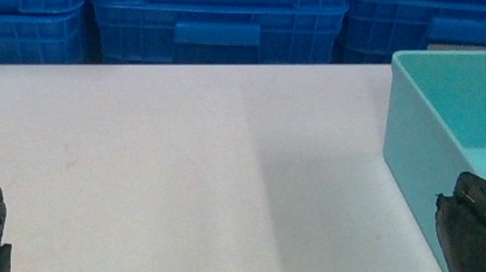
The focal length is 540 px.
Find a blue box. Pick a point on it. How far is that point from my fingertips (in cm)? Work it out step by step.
Where the fingertips would meet: at (228, 187), depth ≈ 10.0 cm
Blue box: at (150, 32), depth ≈ 67.3 cm
Forward = object depth - fingertip depth = 67.3 - 10.0 = 57.3 cm
Right of the fingertips ≈ -4.8 cm
Down from the fingertips ≈ -6.4 cm
Distance = √(forward² + right² + down²) = √(57.3² + (-4.8)² + (-6.4)²) = 57.9 cm
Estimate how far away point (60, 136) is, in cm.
52.0
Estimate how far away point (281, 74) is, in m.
0.619
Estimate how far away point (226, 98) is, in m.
0.576
